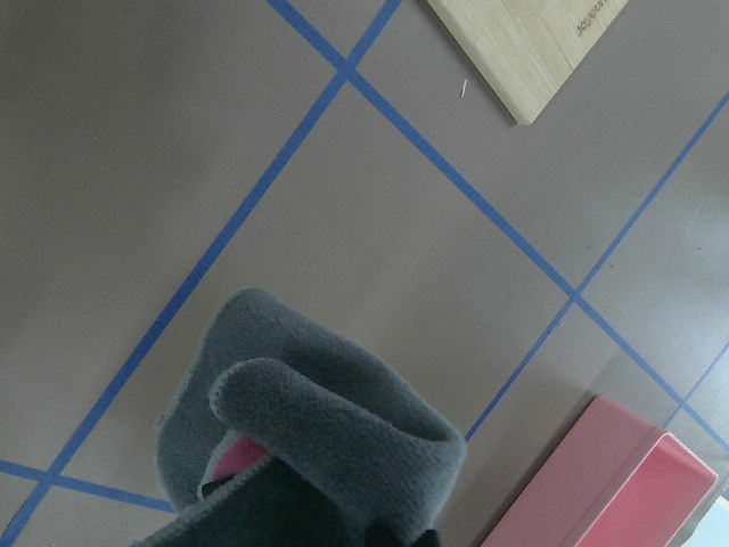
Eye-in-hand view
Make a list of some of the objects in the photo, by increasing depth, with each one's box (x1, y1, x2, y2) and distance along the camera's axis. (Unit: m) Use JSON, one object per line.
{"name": "wooden board", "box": [428, 0, 628, 124], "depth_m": 0.452}
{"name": "pink box", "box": [482, 397, 718, 547], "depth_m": 0.654}

